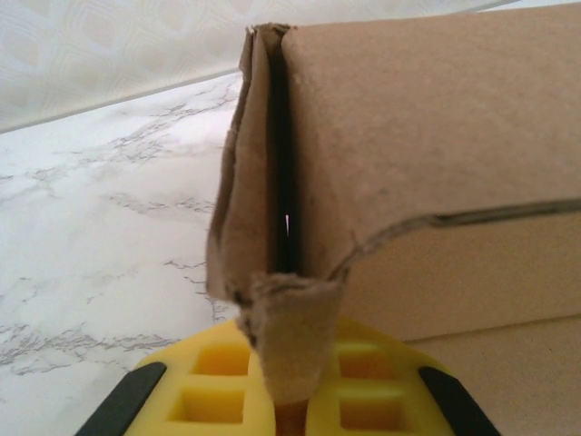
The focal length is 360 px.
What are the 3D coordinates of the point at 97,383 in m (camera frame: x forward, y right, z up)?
(0.188, -0.102, -0.089)

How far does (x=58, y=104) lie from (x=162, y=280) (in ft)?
0.778

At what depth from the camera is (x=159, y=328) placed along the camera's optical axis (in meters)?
0.203

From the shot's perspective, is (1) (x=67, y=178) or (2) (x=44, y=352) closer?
(2) (x=44, y=352)

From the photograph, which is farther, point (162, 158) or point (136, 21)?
point (136, 21)

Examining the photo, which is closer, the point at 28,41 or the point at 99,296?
the point at 99,296

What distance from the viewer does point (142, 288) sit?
21.8 cm

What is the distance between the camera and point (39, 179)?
0.911 ft

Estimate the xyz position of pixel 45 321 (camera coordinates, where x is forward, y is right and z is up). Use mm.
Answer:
(210, -145, -62)

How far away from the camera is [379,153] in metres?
0.047

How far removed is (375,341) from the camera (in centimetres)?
7.3

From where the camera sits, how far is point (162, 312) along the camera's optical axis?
20.8 centimetres

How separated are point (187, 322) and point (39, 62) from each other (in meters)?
0.274

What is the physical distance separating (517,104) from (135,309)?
213mm

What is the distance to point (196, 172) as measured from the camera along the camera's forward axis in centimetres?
27.1

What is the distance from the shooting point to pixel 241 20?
337mm

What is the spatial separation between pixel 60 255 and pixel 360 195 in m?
0.253
